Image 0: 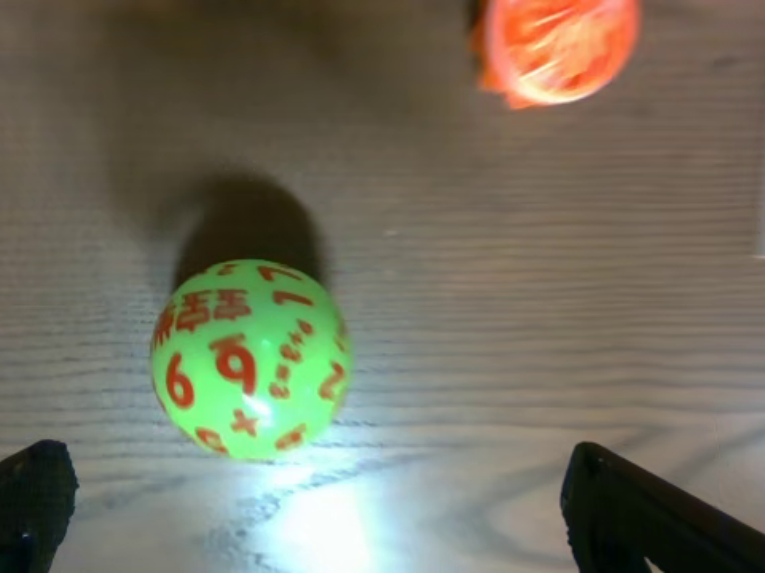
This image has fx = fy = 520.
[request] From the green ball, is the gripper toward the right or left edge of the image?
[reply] right
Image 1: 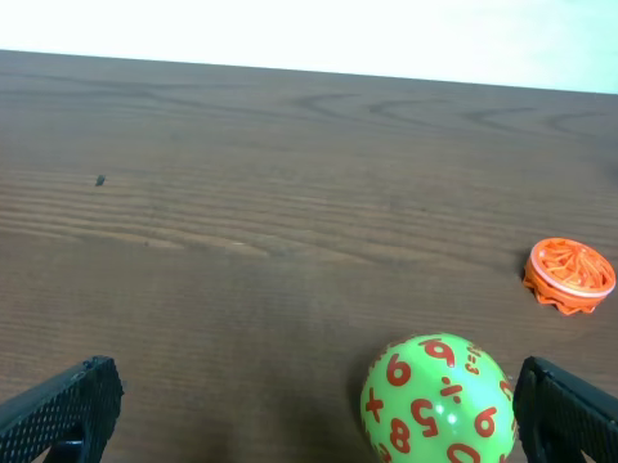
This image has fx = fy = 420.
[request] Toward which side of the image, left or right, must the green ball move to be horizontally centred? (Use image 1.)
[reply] left
